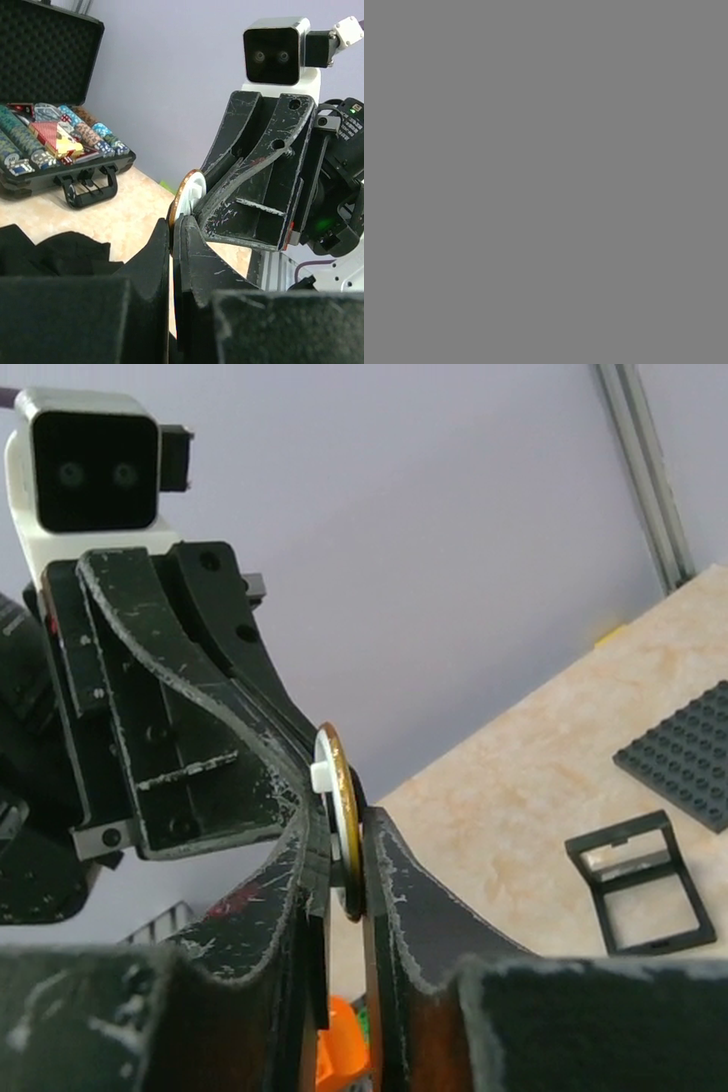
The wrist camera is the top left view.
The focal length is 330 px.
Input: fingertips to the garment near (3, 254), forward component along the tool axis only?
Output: ~11.1 cm
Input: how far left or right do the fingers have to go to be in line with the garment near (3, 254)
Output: left 21.8 cm
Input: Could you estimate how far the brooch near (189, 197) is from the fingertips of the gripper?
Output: ~1.7 cm
